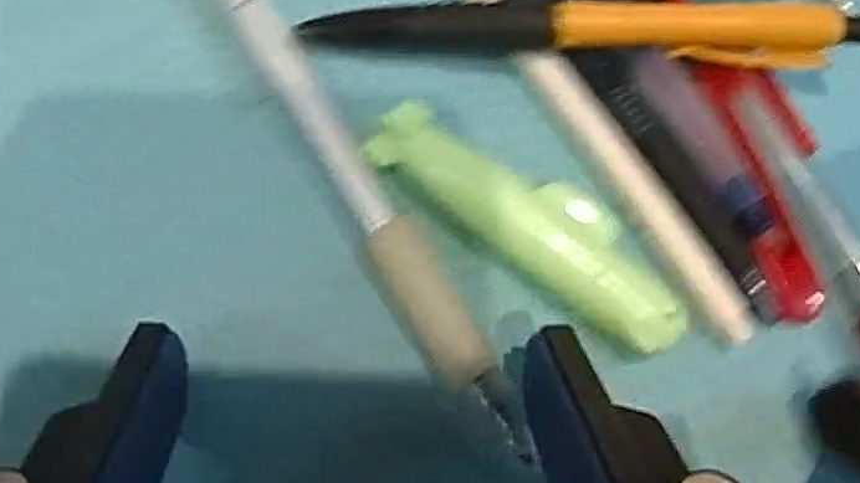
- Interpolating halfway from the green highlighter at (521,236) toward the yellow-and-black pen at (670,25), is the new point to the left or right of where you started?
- Right
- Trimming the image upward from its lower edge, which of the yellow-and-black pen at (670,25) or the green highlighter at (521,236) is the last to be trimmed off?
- The yellow-and-black pen
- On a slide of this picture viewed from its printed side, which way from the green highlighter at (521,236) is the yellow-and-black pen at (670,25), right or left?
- Right
